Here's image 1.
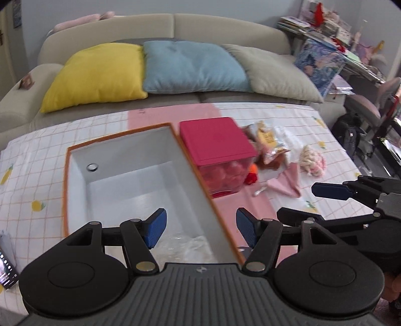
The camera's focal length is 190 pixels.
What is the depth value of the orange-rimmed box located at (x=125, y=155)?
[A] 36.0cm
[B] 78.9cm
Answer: [A] 36.0cm
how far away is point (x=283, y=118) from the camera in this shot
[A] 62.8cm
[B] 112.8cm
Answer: [A] 62.8cm
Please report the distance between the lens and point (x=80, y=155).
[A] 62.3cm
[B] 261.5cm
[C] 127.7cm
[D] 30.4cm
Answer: [D] 30.4cm
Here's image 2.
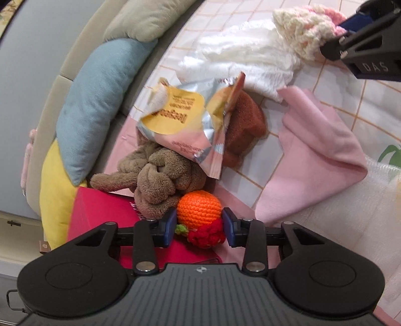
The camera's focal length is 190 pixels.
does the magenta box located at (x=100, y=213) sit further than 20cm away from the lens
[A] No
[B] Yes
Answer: [A] No
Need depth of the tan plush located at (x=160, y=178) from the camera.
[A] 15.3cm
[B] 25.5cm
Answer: [A] 15.3cm
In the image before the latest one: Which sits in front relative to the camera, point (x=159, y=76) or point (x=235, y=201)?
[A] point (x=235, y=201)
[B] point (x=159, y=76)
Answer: [A] point (x=235, y=201)
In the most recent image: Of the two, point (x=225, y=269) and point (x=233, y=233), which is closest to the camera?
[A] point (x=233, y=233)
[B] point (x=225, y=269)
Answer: [B] point (x=225, y=269)
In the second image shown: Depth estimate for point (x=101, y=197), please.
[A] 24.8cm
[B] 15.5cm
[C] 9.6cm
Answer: [B] 15.5cm
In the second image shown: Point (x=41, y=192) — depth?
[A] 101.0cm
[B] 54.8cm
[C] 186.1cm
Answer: [B] 54.8cm
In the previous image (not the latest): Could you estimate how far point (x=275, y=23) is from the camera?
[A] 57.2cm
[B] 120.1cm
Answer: [B] 120.1cm
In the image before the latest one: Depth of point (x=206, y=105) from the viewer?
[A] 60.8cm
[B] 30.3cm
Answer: [A] 60.8cm
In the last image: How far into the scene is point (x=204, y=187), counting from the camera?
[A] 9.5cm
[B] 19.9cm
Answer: [B] 19.9cm
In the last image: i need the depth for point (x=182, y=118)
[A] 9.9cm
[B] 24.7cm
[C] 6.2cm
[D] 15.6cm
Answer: [D] 15.6cm
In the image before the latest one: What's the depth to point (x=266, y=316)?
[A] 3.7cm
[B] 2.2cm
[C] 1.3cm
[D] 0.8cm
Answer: [A] 3.7cm
